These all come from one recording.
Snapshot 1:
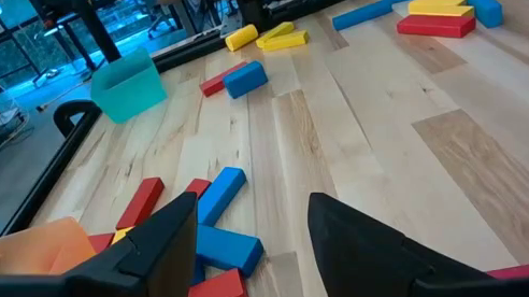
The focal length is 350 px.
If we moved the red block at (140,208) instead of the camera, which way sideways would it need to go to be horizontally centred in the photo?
Right.

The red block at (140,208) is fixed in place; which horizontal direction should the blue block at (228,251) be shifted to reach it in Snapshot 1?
Left.

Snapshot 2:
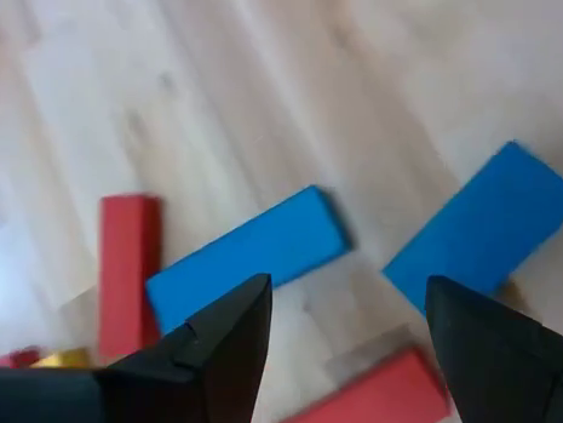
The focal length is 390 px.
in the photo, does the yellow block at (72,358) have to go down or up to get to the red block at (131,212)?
Up.

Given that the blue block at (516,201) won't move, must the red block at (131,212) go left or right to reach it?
Right.

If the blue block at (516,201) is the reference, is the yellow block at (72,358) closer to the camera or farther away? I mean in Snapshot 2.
Farther.

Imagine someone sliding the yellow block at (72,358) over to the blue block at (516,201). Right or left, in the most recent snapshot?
Right.

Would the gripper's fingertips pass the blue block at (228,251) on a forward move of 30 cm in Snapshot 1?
Yes.

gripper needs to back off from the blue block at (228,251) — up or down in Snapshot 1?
Up.

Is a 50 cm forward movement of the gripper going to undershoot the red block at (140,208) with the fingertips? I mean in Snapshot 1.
No.

